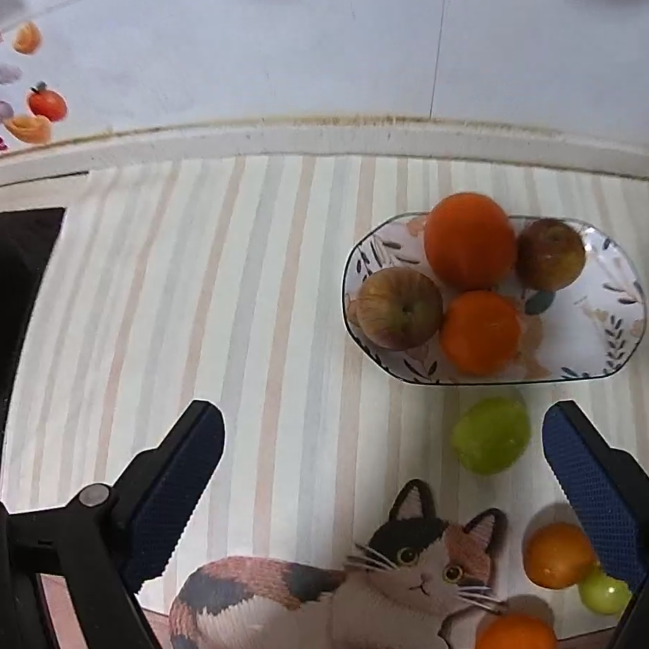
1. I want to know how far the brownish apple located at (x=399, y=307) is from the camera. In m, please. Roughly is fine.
Roughly 0.30 m
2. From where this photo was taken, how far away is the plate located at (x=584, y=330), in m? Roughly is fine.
Roughly 0.36 m
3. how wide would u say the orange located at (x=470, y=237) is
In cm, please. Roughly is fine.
Roughly 7 cm
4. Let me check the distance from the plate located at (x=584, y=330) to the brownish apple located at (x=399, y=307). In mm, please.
Roughly 181 mm
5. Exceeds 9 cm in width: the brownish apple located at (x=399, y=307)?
No
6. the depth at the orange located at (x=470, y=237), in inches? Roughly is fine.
Roughly 13 in
